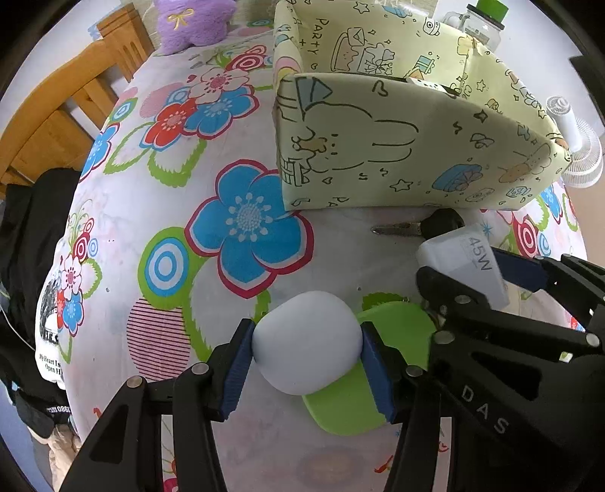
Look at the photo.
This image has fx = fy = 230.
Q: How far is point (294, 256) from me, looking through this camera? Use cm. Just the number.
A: 14.0
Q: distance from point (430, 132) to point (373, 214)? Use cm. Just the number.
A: 7.8
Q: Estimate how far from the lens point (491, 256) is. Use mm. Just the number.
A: 105
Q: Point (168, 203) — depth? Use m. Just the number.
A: 0.146
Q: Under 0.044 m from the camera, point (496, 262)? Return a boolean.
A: False
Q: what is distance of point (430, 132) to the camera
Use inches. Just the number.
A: 2.8
